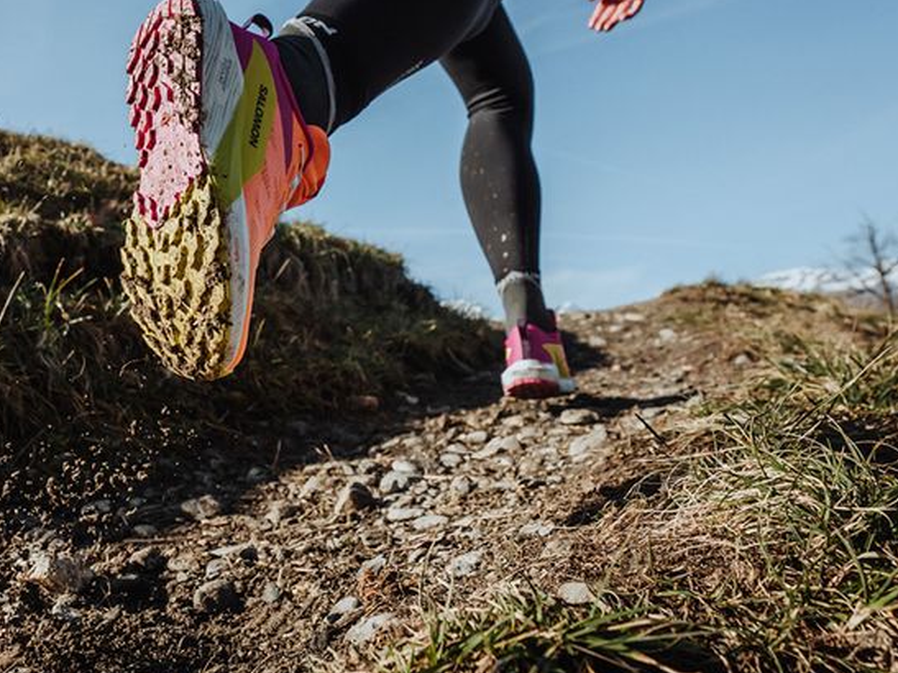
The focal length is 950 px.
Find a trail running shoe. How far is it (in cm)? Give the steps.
Position in the image: (207, 178)
Edges: (194, 375), (217, 4)
Apparent span = sqrt((217 - 194)^2 + (375 - 4)^2) = 372 px
Actual span ≈ 24.6 cm
Depth = focal length * actual span / apparent span = 950 * 24.6 / 372 = 62.8 cm
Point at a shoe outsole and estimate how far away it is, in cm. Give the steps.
Position in the image: (174, 201)
Edges: (164, 0), (187, 375)
Apparent span = sqrt((187 - 164)^2 + (375 - 0)^2) = 376 px
Actual span ≈ 24.9 cm
Depth = focal length * actual span / apparent span = 950 * 24.9 / 376 = 62.9 cm
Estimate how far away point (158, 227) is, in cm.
63.9
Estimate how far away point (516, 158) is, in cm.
109.0
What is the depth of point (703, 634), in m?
0.504
